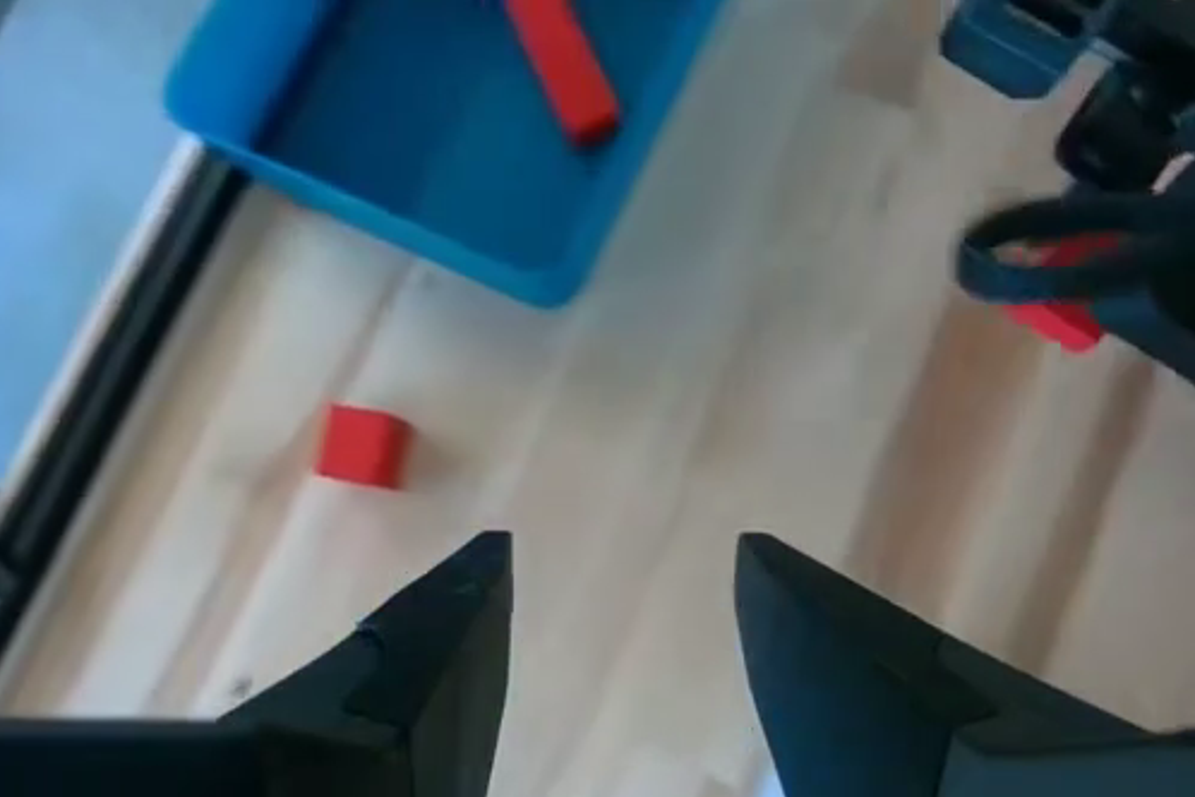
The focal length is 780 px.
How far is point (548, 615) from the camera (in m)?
0.324
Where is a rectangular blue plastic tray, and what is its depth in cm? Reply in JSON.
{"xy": [365, 97], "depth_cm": 37.3}
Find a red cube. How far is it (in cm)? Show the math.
Location: (365, 438)
Endpoints: (324, 438), (403, 455)
Size in the image = √((403 − 324)² + (455 − 438)²) = 81 px
True size ≈ 3.3 cm
Depth = focal length × true size / size in the image = 780 × 3.3 / 81 = 31.8 cm
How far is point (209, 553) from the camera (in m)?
0.347
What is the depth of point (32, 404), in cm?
136.2
